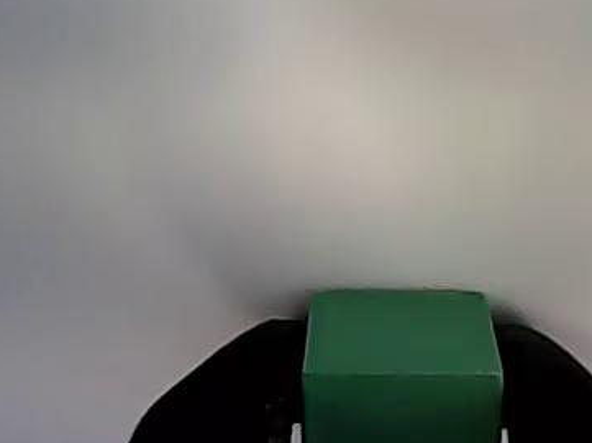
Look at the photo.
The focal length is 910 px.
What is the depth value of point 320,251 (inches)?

Its depth is about 4.0 in.

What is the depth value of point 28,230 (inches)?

Its depth is about 4.1 in.

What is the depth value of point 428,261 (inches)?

Its depth is about 4.0 in.

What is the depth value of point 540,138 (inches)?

Its depth is about 3.8 in.

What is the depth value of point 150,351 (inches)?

Its depth is about 4.2 in.

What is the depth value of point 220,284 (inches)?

Its depth is about 4.1 in.

